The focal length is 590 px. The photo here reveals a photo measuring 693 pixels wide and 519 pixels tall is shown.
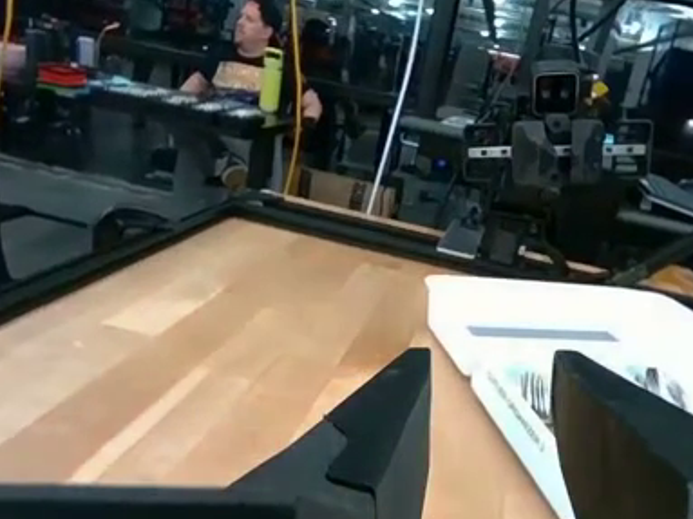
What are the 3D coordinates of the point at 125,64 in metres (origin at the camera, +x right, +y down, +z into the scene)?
(-1.000, -0.898, 2.872)

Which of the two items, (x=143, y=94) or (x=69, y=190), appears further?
(x=69, y=190)

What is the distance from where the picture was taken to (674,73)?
2.907 metres

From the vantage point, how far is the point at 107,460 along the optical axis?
35.8 centimetres

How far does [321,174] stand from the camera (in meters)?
3.087

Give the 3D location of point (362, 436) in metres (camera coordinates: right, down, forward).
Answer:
(0.002, 0.021, 0.070)

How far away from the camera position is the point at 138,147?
3.764 m

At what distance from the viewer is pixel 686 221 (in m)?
1.037

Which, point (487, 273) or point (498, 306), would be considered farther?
point (487, 273)

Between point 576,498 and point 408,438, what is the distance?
35 millimetres

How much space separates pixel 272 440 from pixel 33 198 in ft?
12.123

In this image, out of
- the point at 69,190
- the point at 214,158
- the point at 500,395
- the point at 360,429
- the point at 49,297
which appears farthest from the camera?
the point at 69,190

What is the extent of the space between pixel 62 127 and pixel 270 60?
1.954 metres

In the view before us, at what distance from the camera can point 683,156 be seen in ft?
9.567

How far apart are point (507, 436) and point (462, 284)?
205 mm

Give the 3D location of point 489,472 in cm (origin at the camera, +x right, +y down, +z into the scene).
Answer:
(9.5, 14.3, 37.7)

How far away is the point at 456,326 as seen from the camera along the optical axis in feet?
1.626

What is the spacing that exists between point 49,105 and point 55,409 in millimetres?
2287

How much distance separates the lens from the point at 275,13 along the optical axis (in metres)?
2.947

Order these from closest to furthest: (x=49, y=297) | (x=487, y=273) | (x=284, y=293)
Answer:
(x=49, y=297), (x=284, y=293), (x=487, y=273)

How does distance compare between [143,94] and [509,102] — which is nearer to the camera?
[509,102]

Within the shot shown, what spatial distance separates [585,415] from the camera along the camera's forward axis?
82mm

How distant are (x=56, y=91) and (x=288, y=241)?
191.6cm
